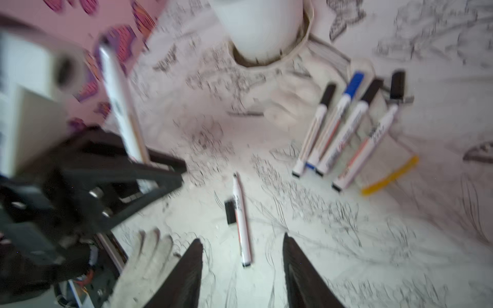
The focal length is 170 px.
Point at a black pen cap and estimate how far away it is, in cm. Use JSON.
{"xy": [398, 84], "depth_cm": 22.4}
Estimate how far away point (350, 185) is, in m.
0.225
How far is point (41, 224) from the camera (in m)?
0.110
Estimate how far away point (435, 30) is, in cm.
23.1
